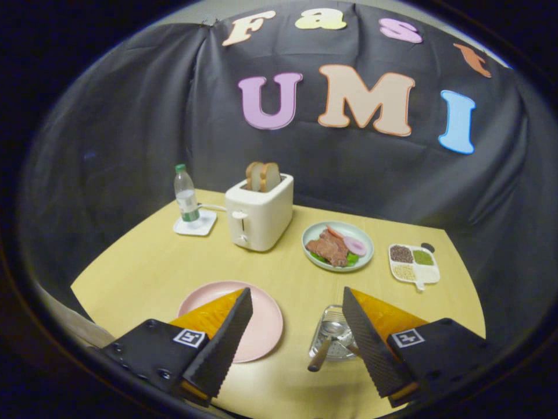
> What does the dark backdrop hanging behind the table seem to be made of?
Black fabric
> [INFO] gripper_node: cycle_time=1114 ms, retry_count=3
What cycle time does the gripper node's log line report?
1114 ms
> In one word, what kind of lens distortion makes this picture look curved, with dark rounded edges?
Fisheye
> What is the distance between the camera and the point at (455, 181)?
roughly 48.6 centimeters
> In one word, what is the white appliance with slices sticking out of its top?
Toaster
